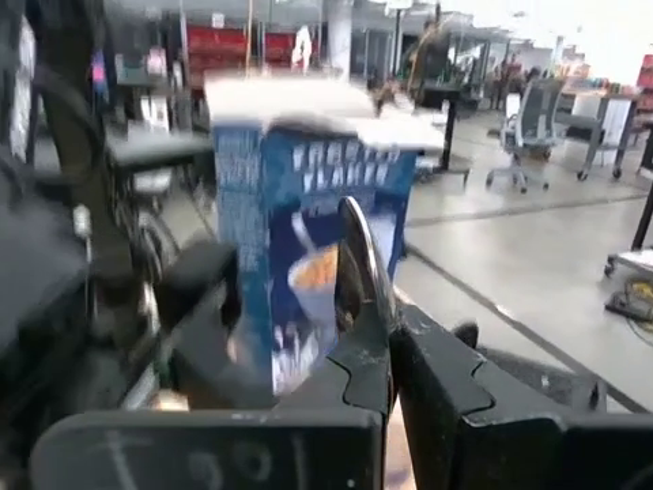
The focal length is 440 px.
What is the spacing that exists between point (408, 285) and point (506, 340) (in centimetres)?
68.5

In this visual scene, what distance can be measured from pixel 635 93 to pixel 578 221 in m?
1.973

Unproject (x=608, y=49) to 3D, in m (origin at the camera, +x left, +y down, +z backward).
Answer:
(-3.017, -2.089, -4.536)

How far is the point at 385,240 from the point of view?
543 millimetres

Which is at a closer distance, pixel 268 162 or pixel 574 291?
pixel 268 162

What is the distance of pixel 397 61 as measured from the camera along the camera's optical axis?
4918 millimetres

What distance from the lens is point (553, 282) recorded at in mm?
2644

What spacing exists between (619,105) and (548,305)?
349.5 cm

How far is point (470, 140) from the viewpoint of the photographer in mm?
5749

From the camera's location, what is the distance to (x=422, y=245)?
317.7 cm

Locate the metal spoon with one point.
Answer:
(359, 278)

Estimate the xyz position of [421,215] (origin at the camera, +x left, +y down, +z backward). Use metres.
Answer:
(-0.825, -0.253, -3.807)

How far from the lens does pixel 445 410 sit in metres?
0.070

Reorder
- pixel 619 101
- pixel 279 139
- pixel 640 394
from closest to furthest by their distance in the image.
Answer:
pixel 279 139 < pixel 640 394 < pixel 619 101

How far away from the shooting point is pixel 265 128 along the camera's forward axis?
1.325 feet

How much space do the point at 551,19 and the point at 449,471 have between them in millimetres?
5833

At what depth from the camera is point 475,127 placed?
566.9 centimetres

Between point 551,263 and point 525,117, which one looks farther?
point 525,117
